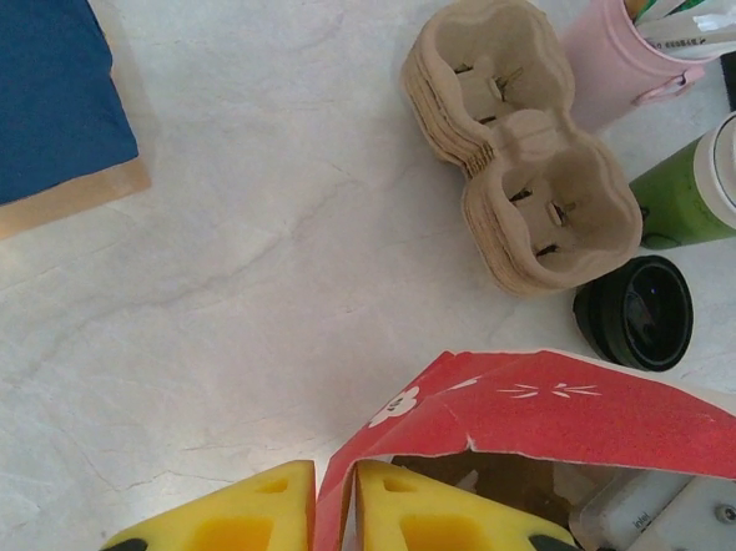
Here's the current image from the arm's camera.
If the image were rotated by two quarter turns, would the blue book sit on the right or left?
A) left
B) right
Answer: B)
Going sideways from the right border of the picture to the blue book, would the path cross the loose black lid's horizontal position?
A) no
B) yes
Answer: B)
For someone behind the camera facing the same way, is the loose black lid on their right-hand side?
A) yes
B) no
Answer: A)
